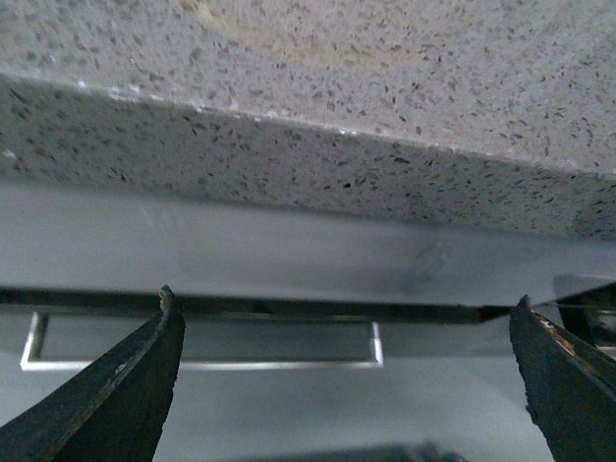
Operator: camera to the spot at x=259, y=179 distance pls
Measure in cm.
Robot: Maybe 11.1 cm.
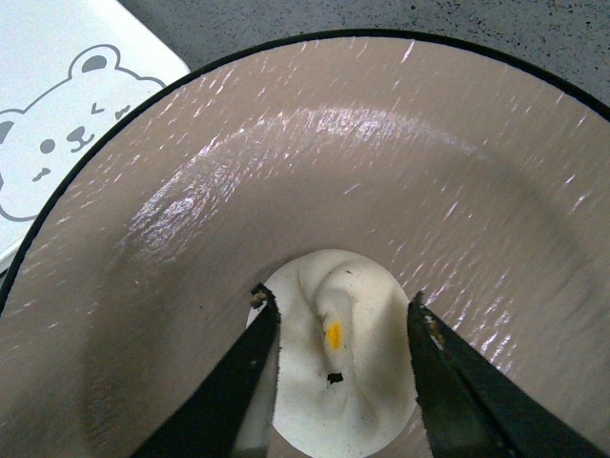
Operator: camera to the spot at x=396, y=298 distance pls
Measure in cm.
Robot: Maybe 10.8 cm.
